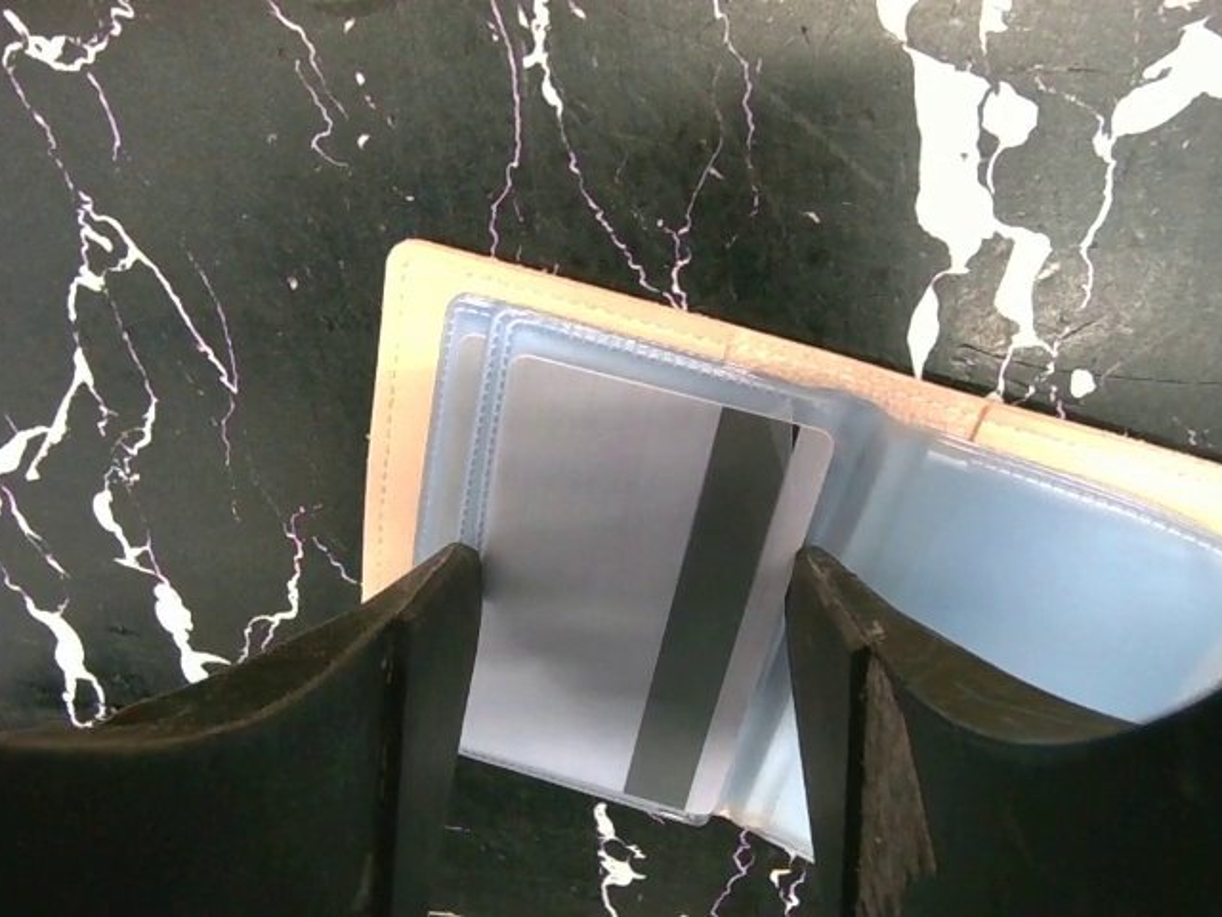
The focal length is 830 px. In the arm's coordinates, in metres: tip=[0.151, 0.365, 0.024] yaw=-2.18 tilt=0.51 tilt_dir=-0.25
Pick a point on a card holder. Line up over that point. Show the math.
Card holder: at (1116, 602)
Where the gripper would land: (632, 563)
Error right in the picture ≈ 0.084 m
Error up in the picture ≈ -0.003 m
Picture right, in the arm's axes = (cos(yaw), sin(yaw)) = (cos(-2.18), sin(-2.18)) = (-0.572, -0.820)
Picture up, in the arm's axes = (-sin(yaw), cos(yaw)) = (0.820, -0.572)
Move = error right × picture right + error up × picture up = 0.084 × (-0.572, -0.820) + (-0.003) × (0.820, -0.572) = (-0.051, -0.067) m
Goal = tip + move = (0.151, 0.365) + (-0.051, -0.067) = (0.100, 0.298) m
Distance to move = √((-0.051)² + (-0.067)²) = 0.084 m
Lined up to begin with (within 0.02 m)? 0.084 ≥ 0.02, so no
